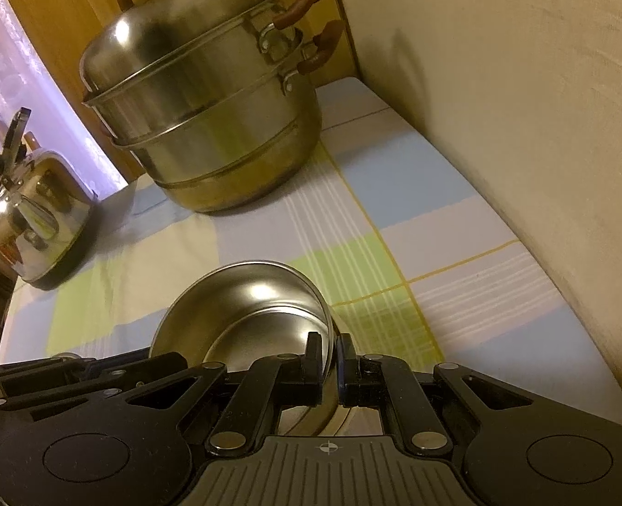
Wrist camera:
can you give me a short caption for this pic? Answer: a black gripper closes on the rim of a shiny metal bowl or pot on a kitchen table.
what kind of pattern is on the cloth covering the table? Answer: it's a pastel check with blocks of colour and thin white and yellow lines.
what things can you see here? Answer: there's a stacked steel pot with a lid, a kettle, a round metal container, a tablecloth, a wall and a black gripper.
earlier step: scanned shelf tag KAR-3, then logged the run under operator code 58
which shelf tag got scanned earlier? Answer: the shelf tag scanned was KAR-3.
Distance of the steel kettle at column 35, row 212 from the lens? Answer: around 38.1 centimeters
